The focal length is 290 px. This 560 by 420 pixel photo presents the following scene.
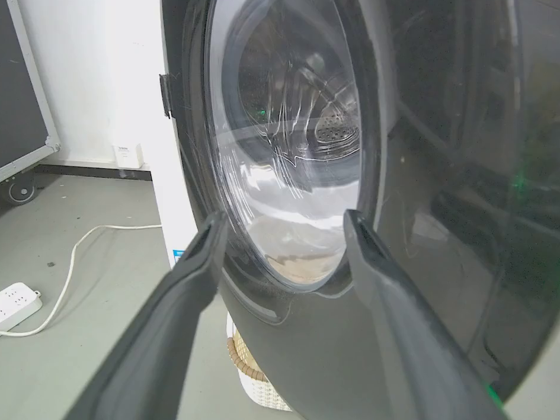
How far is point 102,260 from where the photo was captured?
2.689 feet

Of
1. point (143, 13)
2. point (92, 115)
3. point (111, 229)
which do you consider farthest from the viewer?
point (92, 115)

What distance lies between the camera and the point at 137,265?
80.4cm

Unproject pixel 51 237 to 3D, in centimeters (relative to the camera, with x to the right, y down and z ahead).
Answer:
(-69.9, 8.4, 89.8)

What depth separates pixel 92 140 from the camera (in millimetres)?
1132

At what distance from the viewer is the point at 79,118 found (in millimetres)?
1087

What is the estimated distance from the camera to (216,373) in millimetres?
563

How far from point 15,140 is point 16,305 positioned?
1.917 feet

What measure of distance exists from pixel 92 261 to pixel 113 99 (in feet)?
1.928

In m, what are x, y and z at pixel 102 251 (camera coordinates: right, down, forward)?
(-0.510, 0.120, 0.848)

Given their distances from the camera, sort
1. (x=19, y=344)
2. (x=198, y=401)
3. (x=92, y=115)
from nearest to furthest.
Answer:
(x=198, y=401) → (x=19, y=344) → (x=92, y=115)

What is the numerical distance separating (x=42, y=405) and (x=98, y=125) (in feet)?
3.037

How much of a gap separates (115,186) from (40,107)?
0.360m

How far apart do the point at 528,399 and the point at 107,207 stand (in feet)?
4.146

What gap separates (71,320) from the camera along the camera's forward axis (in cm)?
65.7

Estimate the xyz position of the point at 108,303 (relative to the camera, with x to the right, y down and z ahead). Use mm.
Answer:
(-406, 220, 697)

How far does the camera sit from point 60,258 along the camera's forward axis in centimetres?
82.3

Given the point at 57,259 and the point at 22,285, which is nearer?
the point at 22,285

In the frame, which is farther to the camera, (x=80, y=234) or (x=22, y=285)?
(x=80, y=234)

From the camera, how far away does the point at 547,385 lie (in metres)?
0.541

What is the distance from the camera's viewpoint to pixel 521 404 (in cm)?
51.3

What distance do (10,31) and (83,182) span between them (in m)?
0.556

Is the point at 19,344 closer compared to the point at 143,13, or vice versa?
the point at 143,13
